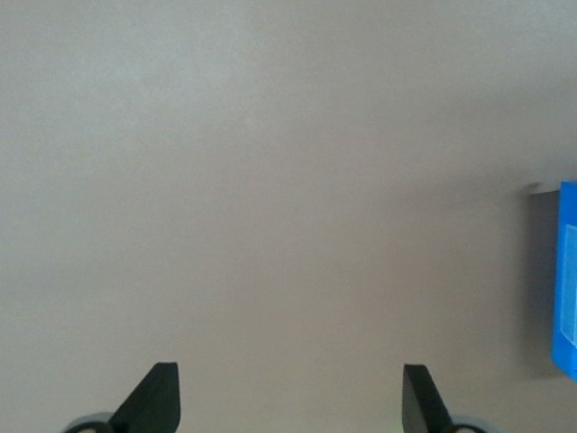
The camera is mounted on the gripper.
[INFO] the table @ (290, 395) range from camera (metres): 0.67
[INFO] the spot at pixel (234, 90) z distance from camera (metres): 0.57
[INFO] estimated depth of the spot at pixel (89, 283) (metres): 0.66
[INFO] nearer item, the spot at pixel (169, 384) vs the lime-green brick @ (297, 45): Not in view.
